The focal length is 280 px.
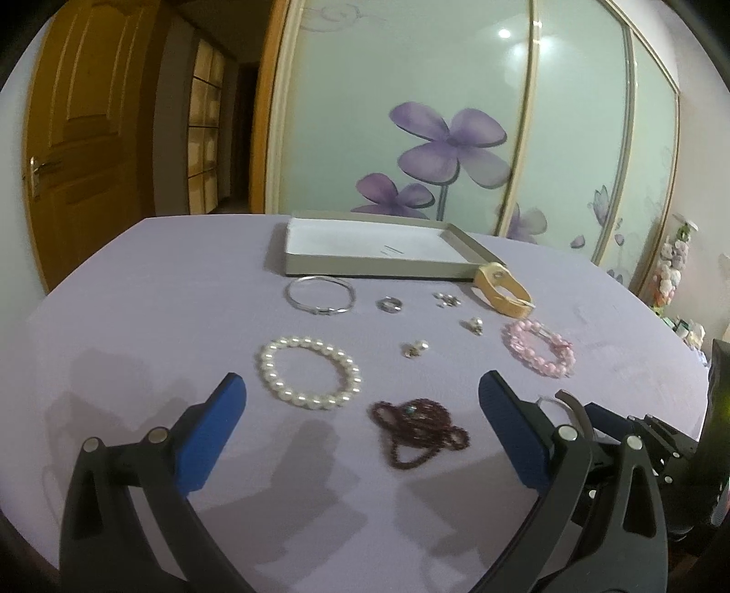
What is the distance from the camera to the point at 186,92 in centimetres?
154.1

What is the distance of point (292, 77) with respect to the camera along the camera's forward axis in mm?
602

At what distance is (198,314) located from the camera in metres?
0.227

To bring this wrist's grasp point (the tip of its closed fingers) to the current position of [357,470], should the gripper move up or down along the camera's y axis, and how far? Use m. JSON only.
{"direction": "down", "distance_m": 0.061}

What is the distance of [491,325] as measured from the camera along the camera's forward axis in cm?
27.6

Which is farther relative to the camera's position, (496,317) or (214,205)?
(214,205)

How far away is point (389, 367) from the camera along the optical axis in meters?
0.210

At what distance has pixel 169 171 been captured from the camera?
165.6 cm

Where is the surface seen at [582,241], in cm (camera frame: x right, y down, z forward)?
(113.0, -28.9, 110.3)

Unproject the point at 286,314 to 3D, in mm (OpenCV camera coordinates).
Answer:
(-70, 15, 249)

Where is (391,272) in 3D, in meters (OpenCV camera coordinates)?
(0.032, -0.030, 0.327)

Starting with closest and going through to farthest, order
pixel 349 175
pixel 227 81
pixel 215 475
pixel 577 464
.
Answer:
pixel 577 464 → pixel 215 475 → pixel 349 175 → pixel 227 81

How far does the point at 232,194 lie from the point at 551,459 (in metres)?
4.003

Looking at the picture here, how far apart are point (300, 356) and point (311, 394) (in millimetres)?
37

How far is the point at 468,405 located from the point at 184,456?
7.15 inches

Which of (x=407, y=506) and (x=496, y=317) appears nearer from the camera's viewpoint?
(x=407, y=506)

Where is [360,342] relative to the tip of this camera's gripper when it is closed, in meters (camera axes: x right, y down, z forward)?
(-0.003, 0.002, 0.100)

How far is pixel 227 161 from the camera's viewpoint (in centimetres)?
298.3

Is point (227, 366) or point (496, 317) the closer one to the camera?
point (227, 366)

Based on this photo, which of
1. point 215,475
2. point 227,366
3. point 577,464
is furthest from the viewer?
point 227,366

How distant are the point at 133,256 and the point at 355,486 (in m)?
0.412

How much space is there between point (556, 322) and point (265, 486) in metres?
0.360

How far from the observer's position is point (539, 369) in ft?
0.715

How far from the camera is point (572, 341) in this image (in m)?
0.266

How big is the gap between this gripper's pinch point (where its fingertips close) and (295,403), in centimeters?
6.5

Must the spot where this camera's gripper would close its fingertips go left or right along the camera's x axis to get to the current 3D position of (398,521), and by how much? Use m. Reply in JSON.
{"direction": "right", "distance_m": 0.018}

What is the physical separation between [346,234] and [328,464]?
0.363 meters
